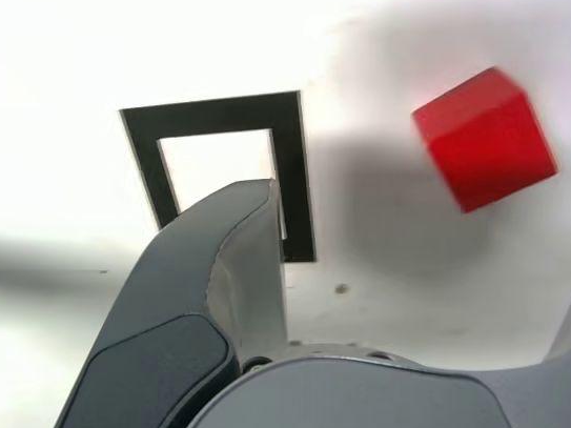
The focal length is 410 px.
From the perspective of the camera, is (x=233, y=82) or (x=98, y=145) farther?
(x=98, y=145)

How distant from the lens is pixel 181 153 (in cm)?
22.7

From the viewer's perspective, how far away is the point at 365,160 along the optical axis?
0.712 feet

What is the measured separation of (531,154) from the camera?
164 mm

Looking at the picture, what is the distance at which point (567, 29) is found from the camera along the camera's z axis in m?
0.176

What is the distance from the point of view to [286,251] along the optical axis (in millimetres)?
255

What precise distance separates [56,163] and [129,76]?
0.077 metres

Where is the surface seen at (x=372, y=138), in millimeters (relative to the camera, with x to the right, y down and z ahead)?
(44, -38, 210)

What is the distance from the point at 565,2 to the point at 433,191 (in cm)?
9.6

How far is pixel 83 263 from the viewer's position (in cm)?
28.0

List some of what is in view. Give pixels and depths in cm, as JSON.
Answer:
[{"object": "red cube", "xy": [485, 140], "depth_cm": 16.3}]

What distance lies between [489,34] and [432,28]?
0.95 inches

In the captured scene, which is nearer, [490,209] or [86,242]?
[490,209]

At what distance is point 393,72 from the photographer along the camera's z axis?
19.2 cm

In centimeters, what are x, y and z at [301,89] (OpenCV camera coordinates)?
(0.8, -6.0, 20.1)

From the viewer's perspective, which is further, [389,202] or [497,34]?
[389,202]

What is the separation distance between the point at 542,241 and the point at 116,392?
23.8 cm

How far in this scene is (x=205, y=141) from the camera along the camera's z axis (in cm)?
22.1
